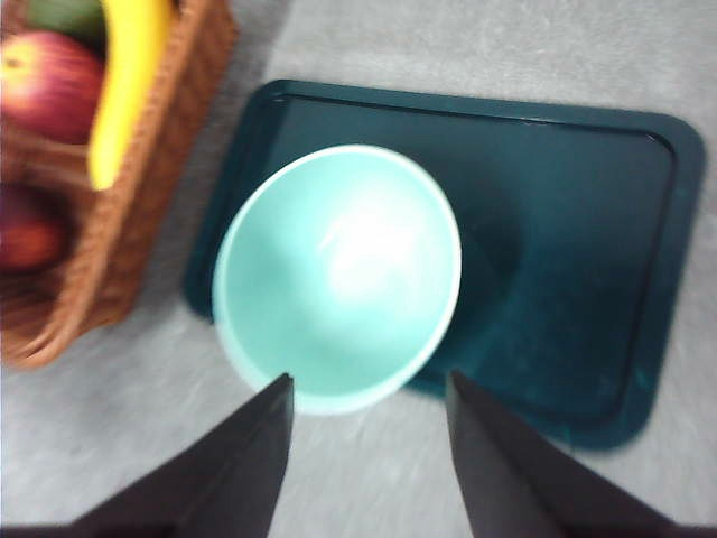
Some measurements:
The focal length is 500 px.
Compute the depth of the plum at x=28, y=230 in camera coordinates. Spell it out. thirteen inches
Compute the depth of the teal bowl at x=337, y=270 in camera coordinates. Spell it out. eleven inches
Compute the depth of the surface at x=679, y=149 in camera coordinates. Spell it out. nine inches
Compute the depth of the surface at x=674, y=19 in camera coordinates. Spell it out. ten inches
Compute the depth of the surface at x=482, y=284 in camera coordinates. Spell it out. ten inches
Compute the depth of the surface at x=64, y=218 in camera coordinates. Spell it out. fourteen inches
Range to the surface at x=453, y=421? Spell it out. four inches
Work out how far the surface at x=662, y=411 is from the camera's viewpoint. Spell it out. nine inches
